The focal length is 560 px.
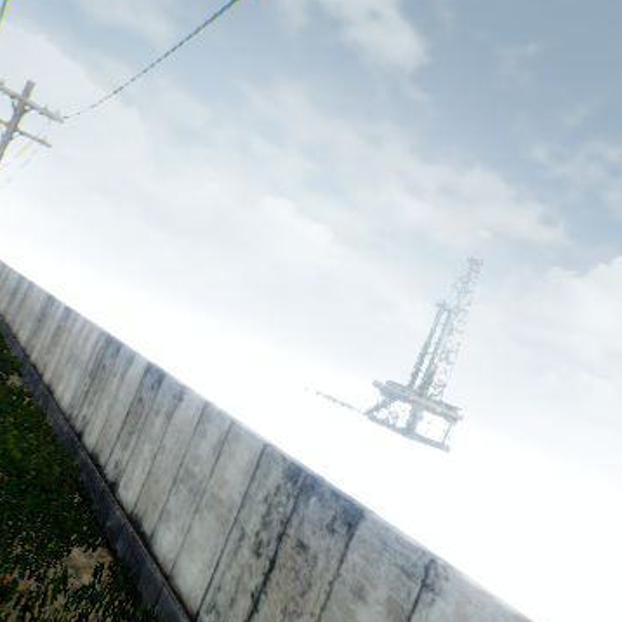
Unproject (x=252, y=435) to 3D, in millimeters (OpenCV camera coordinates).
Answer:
(-932, 2083, 9048)

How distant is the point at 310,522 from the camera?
724 centimetres

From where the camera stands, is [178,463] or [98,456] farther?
[98,456]

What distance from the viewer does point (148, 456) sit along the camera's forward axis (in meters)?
11.8

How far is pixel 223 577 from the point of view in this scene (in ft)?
27.0

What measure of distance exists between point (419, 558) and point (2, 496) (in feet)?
32.7

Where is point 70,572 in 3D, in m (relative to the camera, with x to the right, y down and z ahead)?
(-4.43, 4.89, 10.20)

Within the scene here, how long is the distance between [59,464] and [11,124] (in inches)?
398

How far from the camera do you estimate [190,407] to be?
36.6ft

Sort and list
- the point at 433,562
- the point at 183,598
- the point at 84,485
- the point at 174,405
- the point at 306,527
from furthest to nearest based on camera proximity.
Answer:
1. the point at 84,485
2. the point at 174,405
3. the point at 183,598
4. the point at 306,527
5. the point at 433,562

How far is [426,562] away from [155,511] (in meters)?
6.66

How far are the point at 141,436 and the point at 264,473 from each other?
5.10m

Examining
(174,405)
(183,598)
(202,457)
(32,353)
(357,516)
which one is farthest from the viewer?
(32,353)

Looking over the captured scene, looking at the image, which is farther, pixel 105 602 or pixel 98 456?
pixel 98 456

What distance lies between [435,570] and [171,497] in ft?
20.6

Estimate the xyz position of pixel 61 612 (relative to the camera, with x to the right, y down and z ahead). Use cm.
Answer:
(-402, 493, 890)

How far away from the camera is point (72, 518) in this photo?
1199 centimetres

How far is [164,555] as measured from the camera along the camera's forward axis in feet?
32.2

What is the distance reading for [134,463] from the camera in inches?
482

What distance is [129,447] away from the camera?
12.8 metres

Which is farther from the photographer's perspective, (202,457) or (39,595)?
(202,457)

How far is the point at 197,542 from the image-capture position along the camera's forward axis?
914 cm

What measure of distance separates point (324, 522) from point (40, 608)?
4898mm
